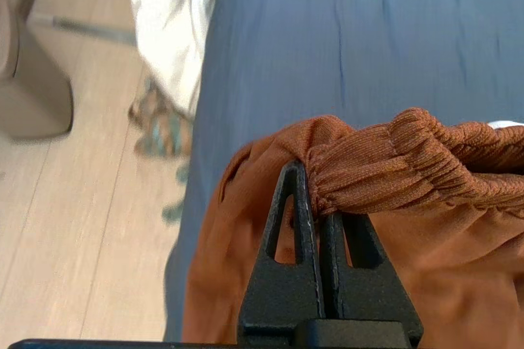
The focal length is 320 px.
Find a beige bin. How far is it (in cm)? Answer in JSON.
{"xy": [22, 87], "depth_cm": 75.0}
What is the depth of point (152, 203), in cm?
94.3
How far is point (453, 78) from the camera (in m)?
0.503
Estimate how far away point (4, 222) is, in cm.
86.6
